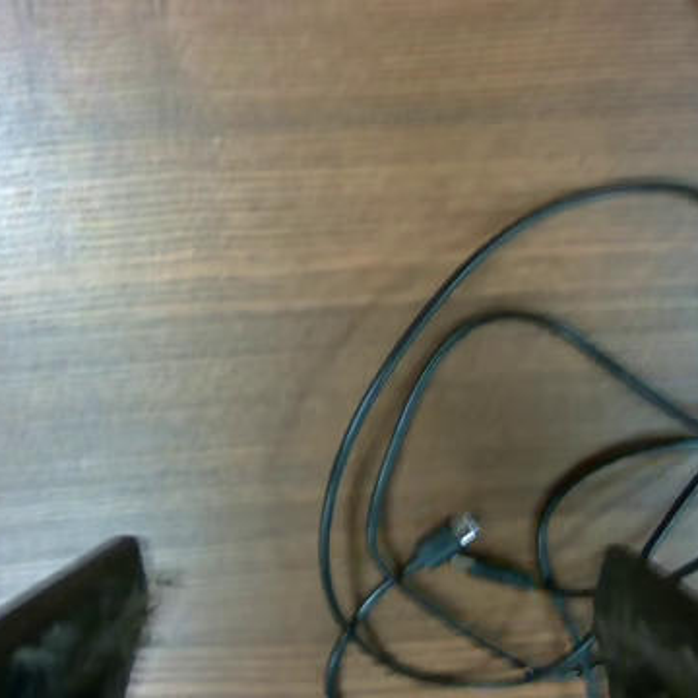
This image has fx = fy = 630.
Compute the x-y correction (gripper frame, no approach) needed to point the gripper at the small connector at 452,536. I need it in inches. right 1.0 inches, then down 3.1 inches
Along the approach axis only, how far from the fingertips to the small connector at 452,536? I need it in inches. 3.7 inches
